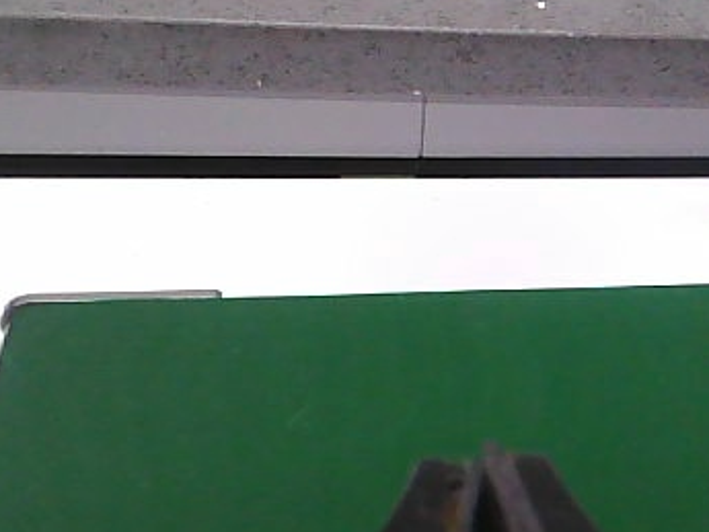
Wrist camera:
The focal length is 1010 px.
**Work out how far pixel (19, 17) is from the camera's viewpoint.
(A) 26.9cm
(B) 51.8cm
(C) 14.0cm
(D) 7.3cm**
(B)

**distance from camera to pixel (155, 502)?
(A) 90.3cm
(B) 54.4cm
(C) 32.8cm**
(C)

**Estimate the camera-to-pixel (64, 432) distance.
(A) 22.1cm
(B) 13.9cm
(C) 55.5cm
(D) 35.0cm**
(D)

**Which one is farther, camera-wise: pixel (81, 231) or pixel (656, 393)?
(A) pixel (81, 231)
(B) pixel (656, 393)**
(A)

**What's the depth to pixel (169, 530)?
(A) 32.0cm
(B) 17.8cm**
(A)

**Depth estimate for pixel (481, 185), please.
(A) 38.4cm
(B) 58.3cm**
(B)

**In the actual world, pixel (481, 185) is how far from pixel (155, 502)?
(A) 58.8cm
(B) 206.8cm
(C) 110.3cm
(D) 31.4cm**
(D)

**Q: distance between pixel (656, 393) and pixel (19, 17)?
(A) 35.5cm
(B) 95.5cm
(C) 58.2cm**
(A)

